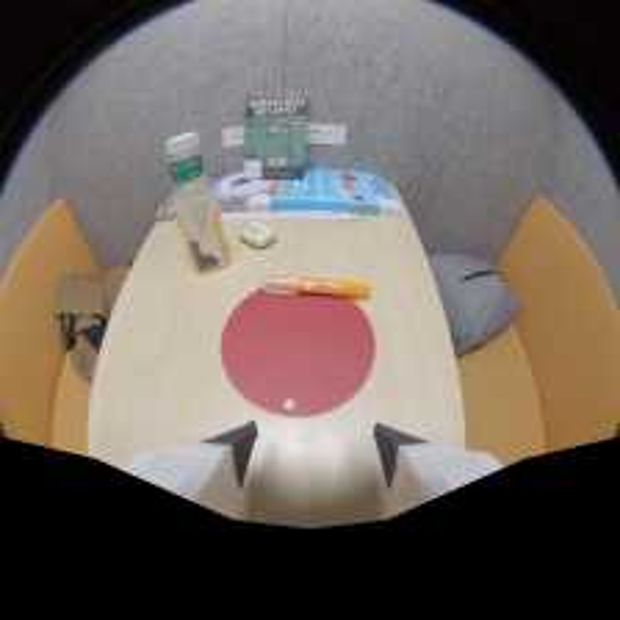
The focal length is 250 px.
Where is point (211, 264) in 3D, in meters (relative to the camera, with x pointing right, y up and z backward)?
(-0.136, 0.065, -0.311)

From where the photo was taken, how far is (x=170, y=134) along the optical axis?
394 millimetres

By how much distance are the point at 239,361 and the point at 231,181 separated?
0.432m

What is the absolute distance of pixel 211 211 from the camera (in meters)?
0.260

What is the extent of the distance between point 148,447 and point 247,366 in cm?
14.9

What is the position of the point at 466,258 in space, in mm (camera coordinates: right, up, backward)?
(443, 150, -570)

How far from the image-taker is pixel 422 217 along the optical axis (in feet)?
2.012

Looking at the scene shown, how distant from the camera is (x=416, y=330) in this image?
0.281 meters

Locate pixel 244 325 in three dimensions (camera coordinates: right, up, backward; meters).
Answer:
(-0.075, -0.016, -0.273)

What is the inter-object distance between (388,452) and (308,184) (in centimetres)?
50.0

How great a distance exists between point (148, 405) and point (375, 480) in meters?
0.245

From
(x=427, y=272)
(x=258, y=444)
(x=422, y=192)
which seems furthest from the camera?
(x=422, y=192)

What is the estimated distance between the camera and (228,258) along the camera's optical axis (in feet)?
1.088

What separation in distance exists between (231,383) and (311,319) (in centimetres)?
11.6

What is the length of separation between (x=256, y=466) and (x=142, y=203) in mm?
749

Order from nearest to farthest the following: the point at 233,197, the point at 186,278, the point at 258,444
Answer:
the point at 258,444 < the point at 186,278 < the point at 233,197

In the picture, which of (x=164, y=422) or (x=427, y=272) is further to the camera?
(x=427, y=272)

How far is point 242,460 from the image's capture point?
95 millimetres

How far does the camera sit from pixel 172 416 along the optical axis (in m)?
0.204

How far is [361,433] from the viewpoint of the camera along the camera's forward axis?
0.207m

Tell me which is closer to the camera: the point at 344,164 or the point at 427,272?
the point at 427,272

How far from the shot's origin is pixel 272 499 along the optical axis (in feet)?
0.538

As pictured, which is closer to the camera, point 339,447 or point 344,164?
point 339,447
